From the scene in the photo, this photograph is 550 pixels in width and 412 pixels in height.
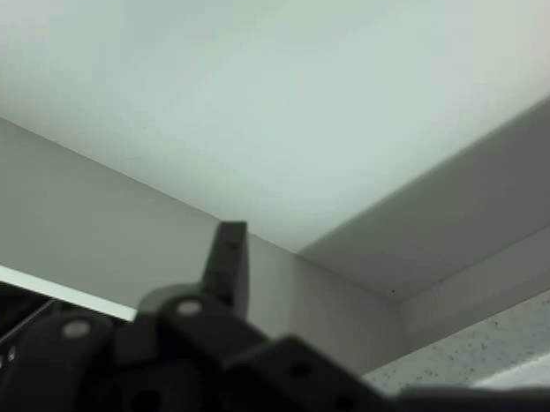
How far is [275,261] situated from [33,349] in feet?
1.288

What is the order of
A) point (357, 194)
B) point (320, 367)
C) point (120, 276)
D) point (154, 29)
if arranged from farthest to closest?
1. point (357, 194)
2. point (120, 276)
3. point (154, 29)
4. point (320, 367)

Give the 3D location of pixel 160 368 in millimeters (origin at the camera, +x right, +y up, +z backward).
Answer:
(-20, -28, -115)

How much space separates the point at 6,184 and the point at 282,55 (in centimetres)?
17.0

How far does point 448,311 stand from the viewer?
541mm

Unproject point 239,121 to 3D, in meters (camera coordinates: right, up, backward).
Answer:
(-0.021, 0.051, -0.389)

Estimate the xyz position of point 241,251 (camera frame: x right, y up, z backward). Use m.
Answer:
(-0.007, -0.010, -0.142)

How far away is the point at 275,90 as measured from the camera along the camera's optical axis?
0.369m

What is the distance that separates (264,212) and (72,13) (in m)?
0.201

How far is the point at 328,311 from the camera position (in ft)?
1.680

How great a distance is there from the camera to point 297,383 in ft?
0.299

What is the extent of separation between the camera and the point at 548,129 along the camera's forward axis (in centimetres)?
41.2

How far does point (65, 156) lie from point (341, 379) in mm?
347

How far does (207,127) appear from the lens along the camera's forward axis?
391mm

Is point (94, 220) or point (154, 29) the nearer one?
point (154, 29)

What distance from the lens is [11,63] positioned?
0.340 metres

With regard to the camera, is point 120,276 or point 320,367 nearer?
point 320,367

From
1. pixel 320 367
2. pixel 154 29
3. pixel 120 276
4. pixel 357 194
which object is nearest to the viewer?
pixel 320 367

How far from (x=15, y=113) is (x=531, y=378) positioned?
311mm

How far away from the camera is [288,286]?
1.629ft

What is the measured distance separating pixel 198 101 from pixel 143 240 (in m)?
0.101

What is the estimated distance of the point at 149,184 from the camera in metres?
0.432

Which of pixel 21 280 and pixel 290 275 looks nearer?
pixel 21 280
